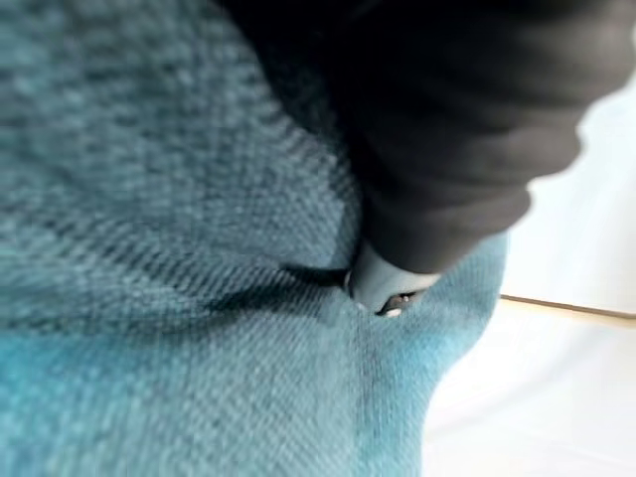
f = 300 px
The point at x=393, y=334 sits 11.2 centimeters from the camera.
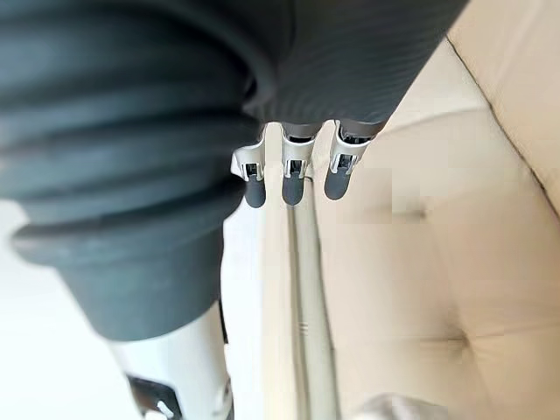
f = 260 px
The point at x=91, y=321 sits 5.8 centimeters from the camera.
